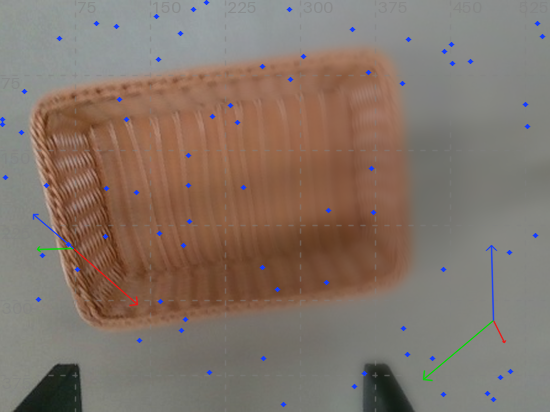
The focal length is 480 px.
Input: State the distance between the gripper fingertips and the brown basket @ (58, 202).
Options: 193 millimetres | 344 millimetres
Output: 344 millimetres
